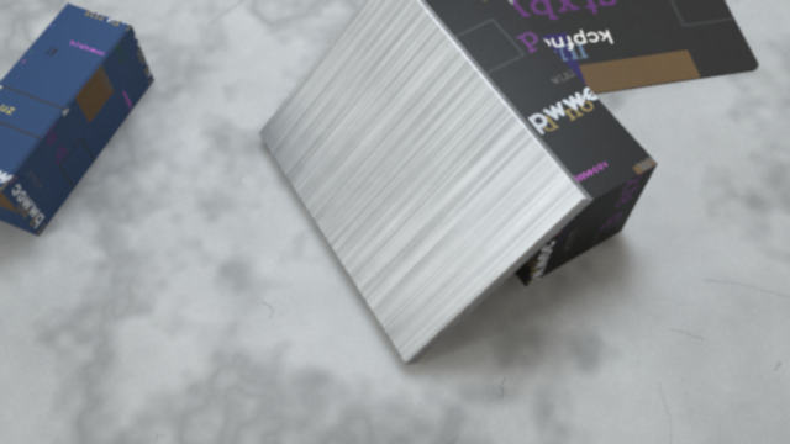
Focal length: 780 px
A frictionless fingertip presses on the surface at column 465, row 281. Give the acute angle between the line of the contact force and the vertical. 43°
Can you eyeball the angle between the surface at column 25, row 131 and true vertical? 90°
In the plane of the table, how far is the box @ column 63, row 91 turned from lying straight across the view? 67°
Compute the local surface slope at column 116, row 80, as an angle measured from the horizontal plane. 90°
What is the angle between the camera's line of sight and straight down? 29°
